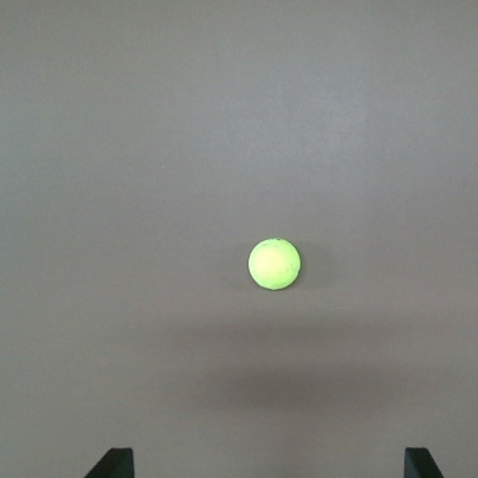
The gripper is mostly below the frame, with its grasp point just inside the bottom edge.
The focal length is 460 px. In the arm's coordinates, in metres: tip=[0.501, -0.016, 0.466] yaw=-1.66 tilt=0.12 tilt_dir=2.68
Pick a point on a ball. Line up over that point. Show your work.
Ball: at (275, 263)
Where the gripper would land: (306, 260)
Offset right in the picture ≈ -0.037 m
Offset up in the picture ≈ 0.005 m
Picture right, in the arm's axes = (cos(yaw), sin(yaw)) = (cos(-1.66), sin(-1.66)) = (-0.089, -0.996)
Picture up, in the arm's axes = (-sin(yaw), cos(yaw)) = (0.996, -0.089)
Move = offset right × picture right + offset up × picture up = -0.037 × (-0.089, -0.996) + 0.005 × (0.996, -0.089) = (0.008, 0.036) m
New position = tip + move = (0.501, -0.016) + (0.008, 0.036) = (0.509, 0.020) m
Length of the move = √(0.008² + 0.036²) = 0.037 m
Already lined up (within 0.02 m)? 0.037 ≥ 0.02, so no
